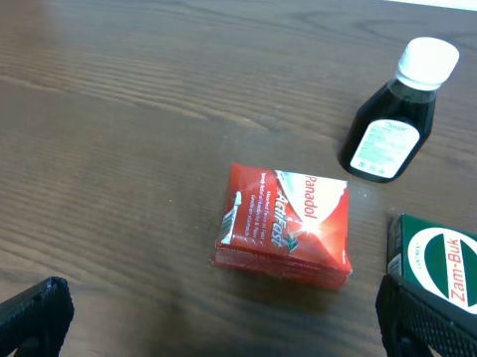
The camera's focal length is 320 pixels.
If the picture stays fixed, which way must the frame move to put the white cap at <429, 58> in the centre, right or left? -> right
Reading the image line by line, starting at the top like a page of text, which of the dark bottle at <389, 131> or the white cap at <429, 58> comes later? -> the dark bottle
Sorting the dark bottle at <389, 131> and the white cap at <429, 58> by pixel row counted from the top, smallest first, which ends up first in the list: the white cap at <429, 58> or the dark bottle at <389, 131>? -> the white cap
